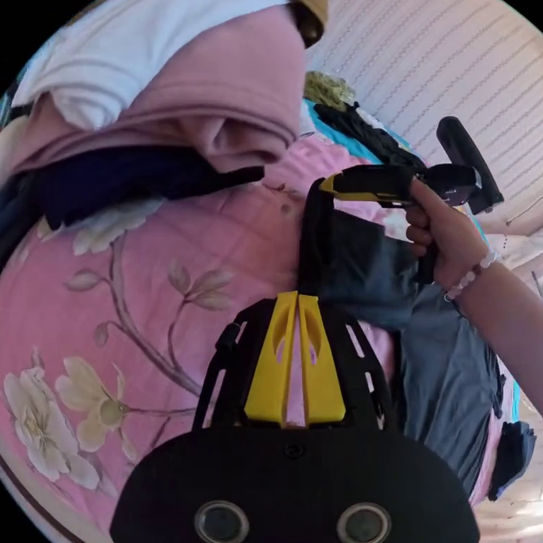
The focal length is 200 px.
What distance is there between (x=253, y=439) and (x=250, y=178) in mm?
246

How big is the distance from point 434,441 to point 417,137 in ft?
5.751

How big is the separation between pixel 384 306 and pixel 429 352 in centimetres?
13.4

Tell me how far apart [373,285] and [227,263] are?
0.184 m

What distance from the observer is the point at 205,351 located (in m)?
0.146

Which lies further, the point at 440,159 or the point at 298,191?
the point at 440,159

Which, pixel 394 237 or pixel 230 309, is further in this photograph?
pixel 394 237

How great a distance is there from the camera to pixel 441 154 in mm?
1015

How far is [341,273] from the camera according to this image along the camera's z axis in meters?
0.230

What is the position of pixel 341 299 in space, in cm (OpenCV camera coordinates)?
(8.0, 3.2, 21.8)

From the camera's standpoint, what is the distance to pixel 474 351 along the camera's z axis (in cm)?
29.9

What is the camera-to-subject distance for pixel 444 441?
16.9cm

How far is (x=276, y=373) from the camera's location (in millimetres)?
70

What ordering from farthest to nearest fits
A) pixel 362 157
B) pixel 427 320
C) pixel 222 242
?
1. pixel 362 157
2. pixel 427 320
3. pixel 222 242

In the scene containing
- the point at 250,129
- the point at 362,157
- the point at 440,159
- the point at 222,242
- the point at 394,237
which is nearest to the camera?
the point at 250,129

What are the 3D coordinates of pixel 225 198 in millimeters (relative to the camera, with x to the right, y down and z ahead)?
(-57, -89, 237)

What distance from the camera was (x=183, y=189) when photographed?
19.4 cm

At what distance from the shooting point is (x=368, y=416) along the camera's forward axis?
0.049 metres

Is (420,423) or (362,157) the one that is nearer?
(420,423)

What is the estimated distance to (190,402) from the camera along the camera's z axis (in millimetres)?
124

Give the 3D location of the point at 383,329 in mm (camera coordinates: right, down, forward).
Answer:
(145, 75, 225)

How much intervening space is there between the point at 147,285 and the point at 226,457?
0.154 metres

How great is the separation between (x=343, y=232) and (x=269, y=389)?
0.247m
